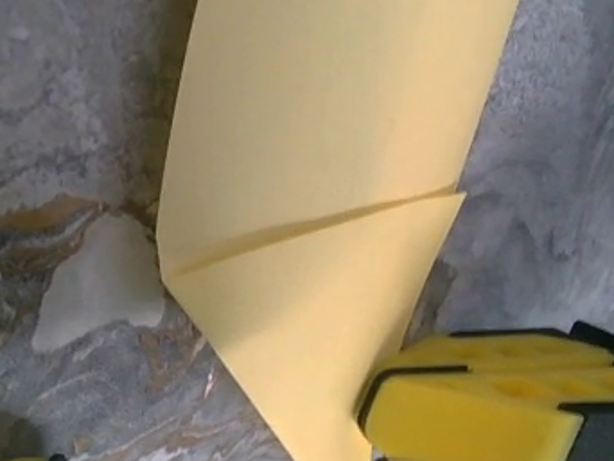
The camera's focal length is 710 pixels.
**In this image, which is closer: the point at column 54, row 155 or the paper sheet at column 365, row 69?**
point at column 54, row 155

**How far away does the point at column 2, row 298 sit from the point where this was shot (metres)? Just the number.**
0.075

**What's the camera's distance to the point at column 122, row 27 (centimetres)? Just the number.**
7.5

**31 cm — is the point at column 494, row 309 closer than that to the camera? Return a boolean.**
True

